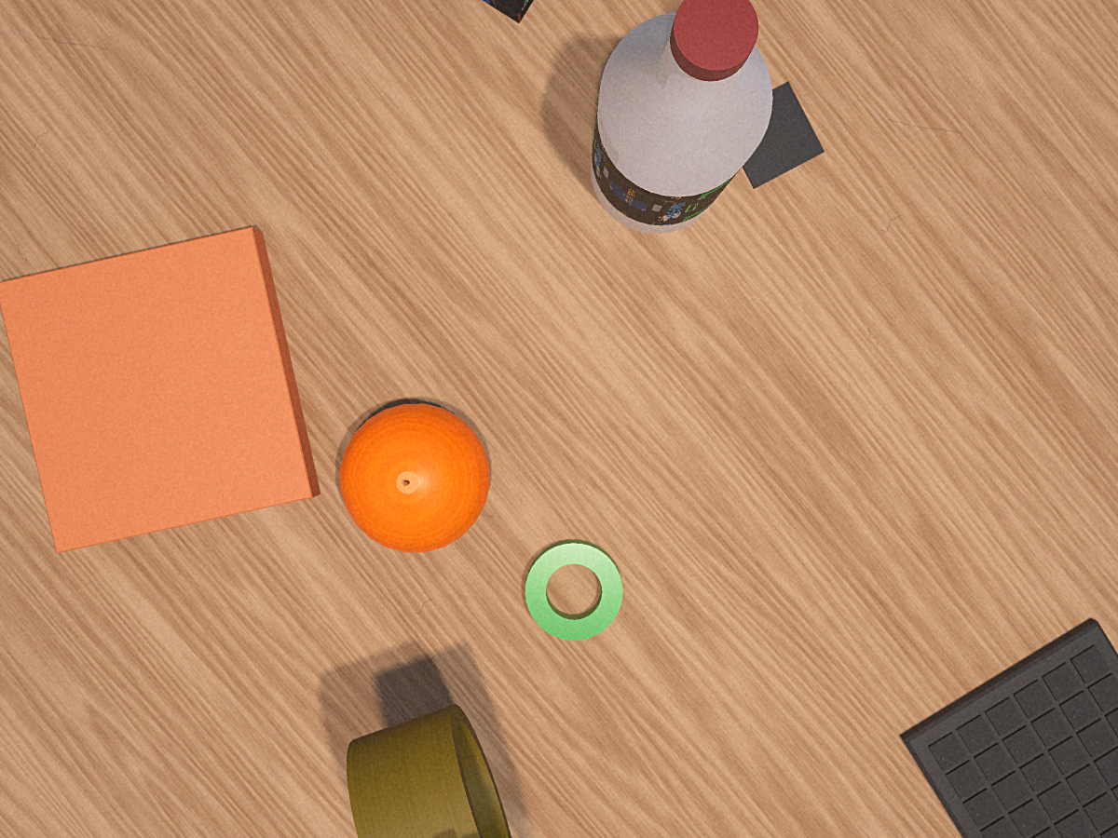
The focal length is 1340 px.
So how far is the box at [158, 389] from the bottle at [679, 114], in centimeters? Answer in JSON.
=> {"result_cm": 35.9}
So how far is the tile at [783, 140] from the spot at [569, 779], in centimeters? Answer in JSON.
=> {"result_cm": 39.1}
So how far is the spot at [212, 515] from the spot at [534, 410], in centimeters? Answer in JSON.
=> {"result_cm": 19.1}
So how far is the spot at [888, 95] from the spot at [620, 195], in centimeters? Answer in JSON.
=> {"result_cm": 19.6}
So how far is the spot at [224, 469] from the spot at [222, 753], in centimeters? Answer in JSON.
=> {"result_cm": 17.0}
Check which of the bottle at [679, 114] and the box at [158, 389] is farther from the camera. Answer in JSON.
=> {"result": "box"}
